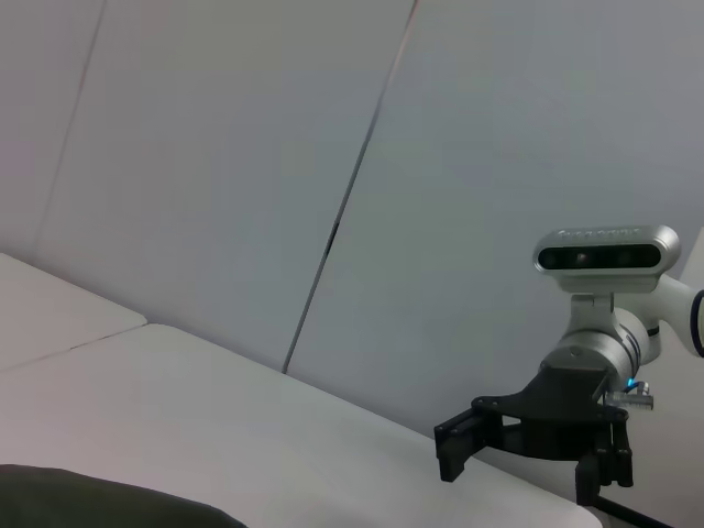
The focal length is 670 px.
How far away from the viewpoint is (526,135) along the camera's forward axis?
771 millimetres

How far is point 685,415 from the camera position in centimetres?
79.6

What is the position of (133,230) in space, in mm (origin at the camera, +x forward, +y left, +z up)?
(890, 279, 50)

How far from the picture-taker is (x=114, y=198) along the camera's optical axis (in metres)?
0.890

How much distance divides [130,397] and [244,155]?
13.61 inches

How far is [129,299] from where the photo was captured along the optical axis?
0.901m

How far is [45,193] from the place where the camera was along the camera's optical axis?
909 millimetres

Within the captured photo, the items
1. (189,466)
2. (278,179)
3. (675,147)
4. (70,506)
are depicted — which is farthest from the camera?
(278,179)

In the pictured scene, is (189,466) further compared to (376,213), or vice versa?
(376,213)

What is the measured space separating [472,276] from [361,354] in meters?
0.169

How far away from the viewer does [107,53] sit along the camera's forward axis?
0.872m

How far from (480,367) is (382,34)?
1.361ft

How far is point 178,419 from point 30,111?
0.513m

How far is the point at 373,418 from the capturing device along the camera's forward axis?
0.811m

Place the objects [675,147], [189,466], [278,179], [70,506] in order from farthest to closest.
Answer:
[278,179]
[675,147]
[189,466]
[70,506]

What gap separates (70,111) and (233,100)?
0.225 metres

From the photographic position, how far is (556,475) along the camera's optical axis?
0.801 m

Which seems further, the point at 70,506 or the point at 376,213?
the point at 376,213

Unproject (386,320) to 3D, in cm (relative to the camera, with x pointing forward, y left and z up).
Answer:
(82.7, -5.2, -6.5)

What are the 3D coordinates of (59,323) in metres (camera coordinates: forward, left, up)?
(0.756, 0.318, -0.062)

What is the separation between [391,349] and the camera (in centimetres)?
82.9

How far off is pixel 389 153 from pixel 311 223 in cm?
13.0

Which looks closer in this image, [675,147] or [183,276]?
[675,147]
